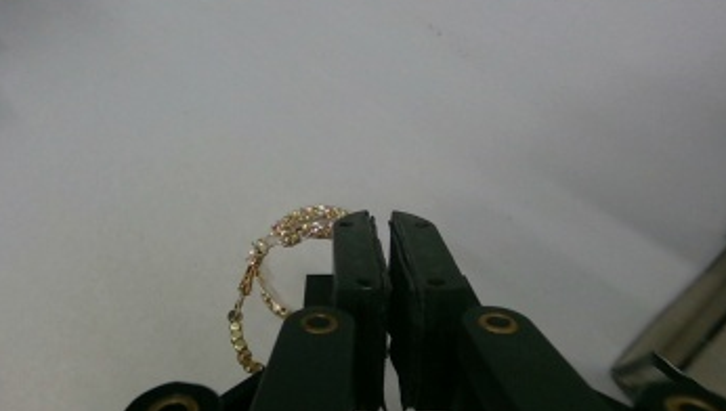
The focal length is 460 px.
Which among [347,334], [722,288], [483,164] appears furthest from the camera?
[483,164]

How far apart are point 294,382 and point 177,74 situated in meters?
0.205

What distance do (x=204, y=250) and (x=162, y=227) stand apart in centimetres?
2.3

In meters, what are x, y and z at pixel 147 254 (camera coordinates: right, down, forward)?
(-0.084, 0.019, 0.172)

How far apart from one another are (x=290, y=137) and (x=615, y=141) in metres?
0.125

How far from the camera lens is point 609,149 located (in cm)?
17.0

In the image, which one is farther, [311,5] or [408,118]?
[311,5]

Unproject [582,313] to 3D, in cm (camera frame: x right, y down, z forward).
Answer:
(6.7, 3.3, 14.2)

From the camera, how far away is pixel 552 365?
63mm

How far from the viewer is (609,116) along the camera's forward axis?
0.583 ft

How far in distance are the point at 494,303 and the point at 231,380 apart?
3.46 inches

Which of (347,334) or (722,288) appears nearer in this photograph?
(347,334)

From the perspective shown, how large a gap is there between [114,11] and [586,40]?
0.817 feet

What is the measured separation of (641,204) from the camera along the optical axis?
0.517 ft

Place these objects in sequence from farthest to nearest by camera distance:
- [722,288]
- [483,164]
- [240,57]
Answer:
[240,57] > [483,164] > [722,288]

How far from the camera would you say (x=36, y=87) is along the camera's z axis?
23.3cm

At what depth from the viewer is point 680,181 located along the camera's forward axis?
160mm

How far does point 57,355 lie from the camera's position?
155mm

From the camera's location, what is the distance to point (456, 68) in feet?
0.657

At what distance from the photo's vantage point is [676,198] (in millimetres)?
157

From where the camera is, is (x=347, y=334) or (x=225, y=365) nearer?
(x=347, y=334)

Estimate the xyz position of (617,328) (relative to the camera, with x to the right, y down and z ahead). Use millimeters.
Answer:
(76, 37, 138)

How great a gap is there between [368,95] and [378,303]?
136mm
